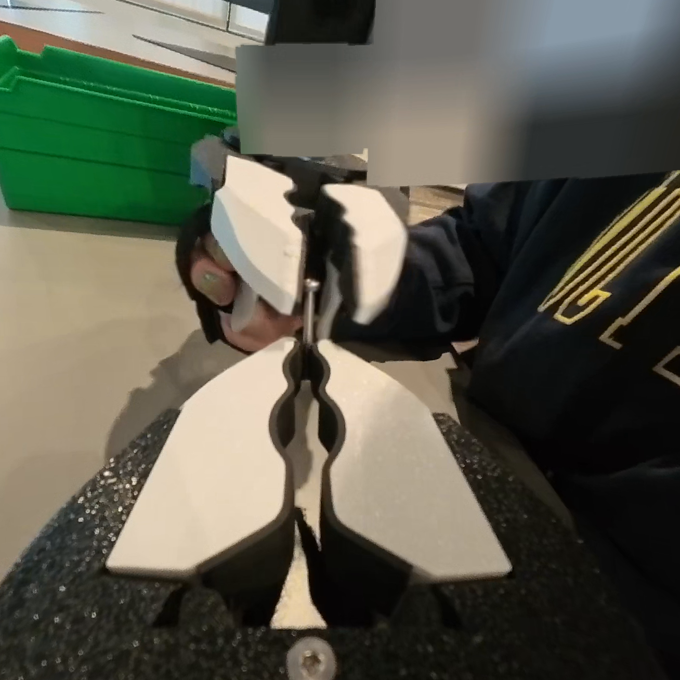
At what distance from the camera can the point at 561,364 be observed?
0.229 metres

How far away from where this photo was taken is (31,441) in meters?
0.179

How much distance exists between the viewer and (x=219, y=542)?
0.064 metres

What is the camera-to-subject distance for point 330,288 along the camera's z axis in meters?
0.157

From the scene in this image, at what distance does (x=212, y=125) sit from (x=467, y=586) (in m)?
0.393

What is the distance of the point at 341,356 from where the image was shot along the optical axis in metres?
0.117

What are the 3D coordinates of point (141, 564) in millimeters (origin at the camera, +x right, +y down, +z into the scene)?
(-31, 35, 59)

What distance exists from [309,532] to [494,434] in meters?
0.157

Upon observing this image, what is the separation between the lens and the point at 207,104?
538mm

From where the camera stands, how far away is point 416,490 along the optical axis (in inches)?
3.00

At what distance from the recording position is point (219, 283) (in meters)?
0.192

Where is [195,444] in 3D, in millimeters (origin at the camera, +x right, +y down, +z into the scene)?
(-30, 22, 83)

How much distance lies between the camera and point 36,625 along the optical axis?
5.0 centimetres

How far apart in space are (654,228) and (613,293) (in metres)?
0.036

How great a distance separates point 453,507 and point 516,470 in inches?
8.44

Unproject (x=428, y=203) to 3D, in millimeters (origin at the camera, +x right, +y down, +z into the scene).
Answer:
(178, -277, 918)
